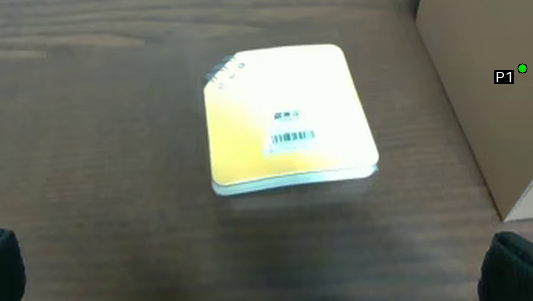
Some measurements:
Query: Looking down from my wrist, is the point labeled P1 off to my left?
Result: no
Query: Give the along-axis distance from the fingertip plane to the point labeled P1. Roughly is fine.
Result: 11 cm
